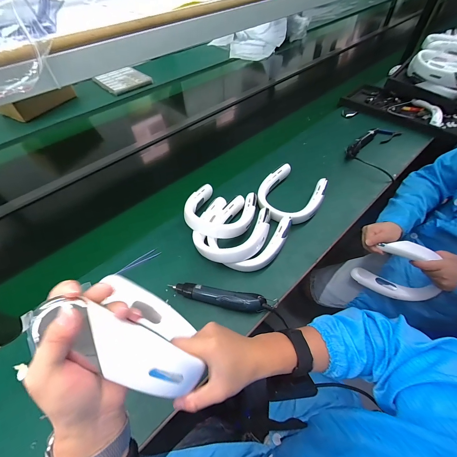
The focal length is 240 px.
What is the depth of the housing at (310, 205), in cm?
72.0
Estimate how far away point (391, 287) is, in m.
0.659
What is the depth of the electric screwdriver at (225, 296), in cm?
54.7
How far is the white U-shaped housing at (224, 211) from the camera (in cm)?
65.5
